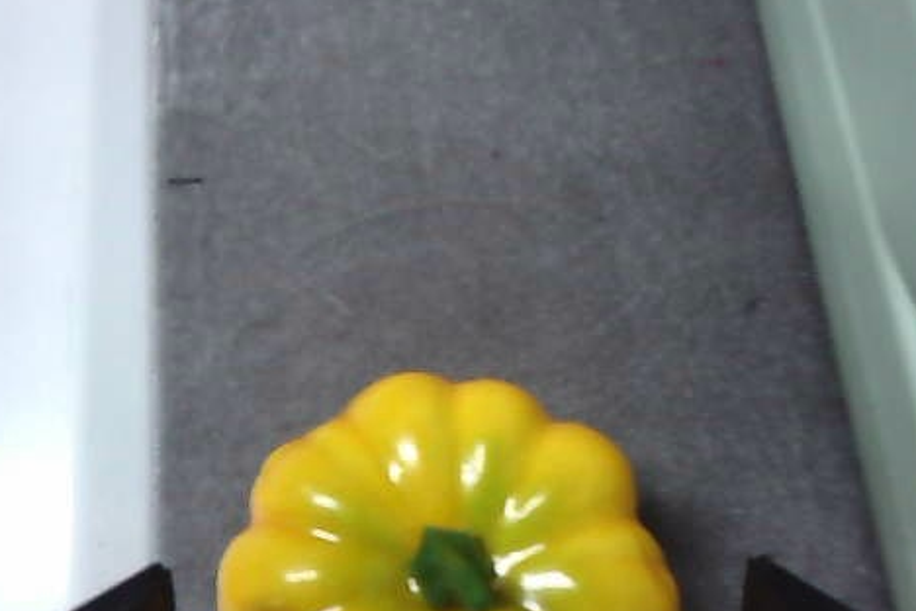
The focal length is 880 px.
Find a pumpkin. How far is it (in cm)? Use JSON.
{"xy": [447, 598], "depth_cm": 12.4}
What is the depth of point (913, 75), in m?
0.140
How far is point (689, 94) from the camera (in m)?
0.226
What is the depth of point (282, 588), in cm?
12.4
